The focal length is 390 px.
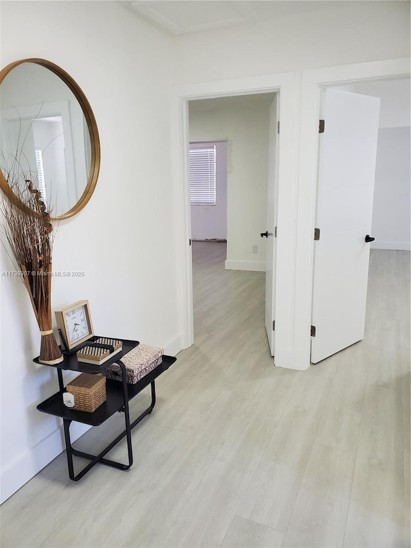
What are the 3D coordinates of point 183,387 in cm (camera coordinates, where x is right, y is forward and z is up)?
(-15, 272, -79)

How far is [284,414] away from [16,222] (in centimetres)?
184

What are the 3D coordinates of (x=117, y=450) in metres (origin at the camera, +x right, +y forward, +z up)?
(-0.47, 2.10, -0.95)

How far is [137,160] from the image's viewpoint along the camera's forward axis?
2.57 meters

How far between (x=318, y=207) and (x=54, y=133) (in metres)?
1.75

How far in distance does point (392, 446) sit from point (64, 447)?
176 cm

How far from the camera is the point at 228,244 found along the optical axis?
20.3 feet

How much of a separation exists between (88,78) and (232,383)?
6.91 feet

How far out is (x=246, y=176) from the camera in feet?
18.9

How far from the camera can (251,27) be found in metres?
2.57

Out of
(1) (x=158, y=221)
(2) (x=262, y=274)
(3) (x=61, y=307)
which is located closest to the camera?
(3) (x=61, y=307)

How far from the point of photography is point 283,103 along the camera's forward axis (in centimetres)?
257

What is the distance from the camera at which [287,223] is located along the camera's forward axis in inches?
108

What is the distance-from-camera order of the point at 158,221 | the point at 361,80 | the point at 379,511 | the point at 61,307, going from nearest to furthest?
the point at 379,511, the point at 61,307, the point at 361,80, the point at 158,221

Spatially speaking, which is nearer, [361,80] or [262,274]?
[361,80]

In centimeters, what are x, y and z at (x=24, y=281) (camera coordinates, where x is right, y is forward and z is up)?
(-78, 167, -3)

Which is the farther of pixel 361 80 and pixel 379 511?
pixel 361 80

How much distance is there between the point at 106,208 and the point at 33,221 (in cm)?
66

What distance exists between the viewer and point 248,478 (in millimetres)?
1880

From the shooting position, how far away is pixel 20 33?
5.52 ft

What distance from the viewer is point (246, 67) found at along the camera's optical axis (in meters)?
2.64

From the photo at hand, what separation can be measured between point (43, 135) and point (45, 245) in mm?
544

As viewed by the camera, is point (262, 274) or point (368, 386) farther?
point (262, 274)
